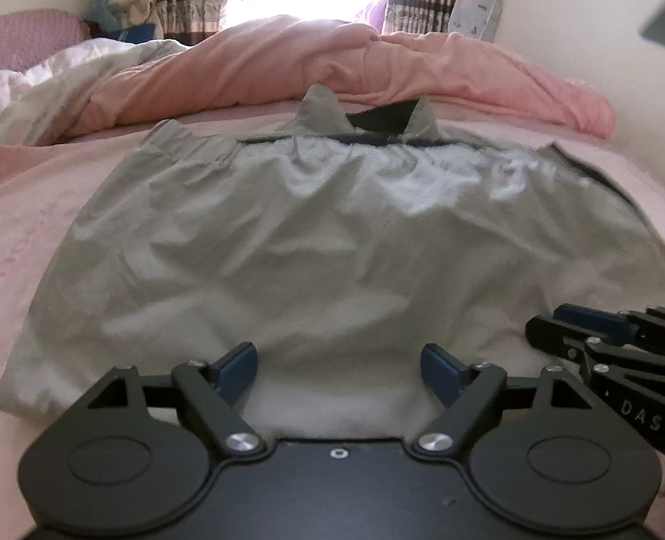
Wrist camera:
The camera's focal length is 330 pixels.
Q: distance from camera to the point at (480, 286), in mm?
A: Approx. 159 millimeters
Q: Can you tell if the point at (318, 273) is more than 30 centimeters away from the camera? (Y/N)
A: N
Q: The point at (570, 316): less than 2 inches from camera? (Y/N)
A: N
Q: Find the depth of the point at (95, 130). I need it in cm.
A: Approx. 45.1 centimeters
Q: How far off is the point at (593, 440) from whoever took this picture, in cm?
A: Approx. 4.7 centimeters
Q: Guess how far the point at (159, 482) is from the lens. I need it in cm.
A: Approx. 4.4 centimeters
